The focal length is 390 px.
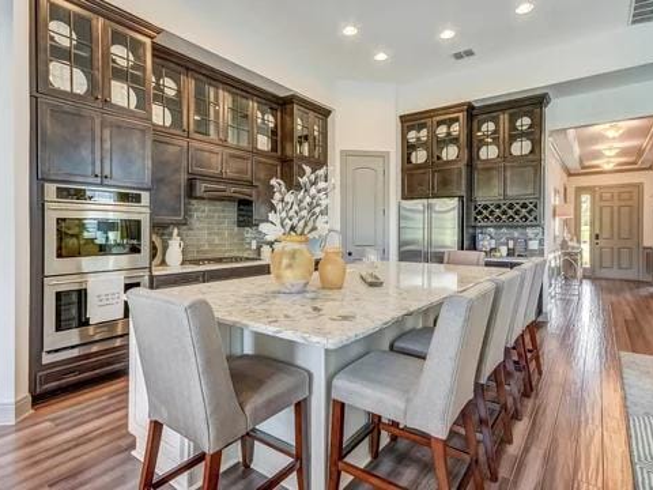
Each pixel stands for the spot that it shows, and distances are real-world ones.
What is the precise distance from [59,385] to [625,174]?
39.5 ft

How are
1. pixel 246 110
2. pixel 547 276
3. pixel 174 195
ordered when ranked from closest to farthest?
pixel 174 195, pixel 246 110, pixel 547 276

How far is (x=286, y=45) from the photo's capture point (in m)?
4.64

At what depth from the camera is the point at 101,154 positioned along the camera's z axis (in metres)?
3.04

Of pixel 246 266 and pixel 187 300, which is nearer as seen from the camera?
pixel 187 300

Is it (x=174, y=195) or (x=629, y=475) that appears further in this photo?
(x=174, y=195)

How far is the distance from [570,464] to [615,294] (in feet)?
22.8

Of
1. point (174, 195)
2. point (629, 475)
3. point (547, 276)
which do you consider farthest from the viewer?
point (547, 276)

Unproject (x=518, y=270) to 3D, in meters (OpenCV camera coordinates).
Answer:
(1.11, 0.15, 2.26)

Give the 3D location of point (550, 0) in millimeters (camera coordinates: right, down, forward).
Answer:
(2096, -2284, 3652)

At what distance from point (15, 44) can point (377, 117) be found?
441 centimetres

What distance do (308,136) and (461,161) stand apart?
2123mm

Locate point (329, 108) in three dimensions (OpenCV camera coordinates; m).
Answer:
(0.05, -1.96, 5.64)

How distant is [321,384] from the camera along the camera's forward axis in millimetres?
1677

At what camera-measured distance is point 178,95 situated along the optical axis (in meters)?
3.95

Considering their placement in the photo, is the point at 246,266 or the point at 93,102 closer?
the point at 93,102

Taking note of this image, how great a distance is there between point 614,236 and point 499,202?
6.76 m

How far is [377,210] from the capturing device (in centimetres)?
588

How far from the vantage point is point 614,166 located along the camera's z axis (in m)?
9.69

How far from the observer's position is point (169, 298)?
131cm

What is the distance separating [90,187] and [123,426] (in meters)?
1.72

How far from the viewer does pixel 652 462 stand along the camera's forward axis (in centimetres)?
207

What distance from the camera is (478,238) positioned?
5.80 m
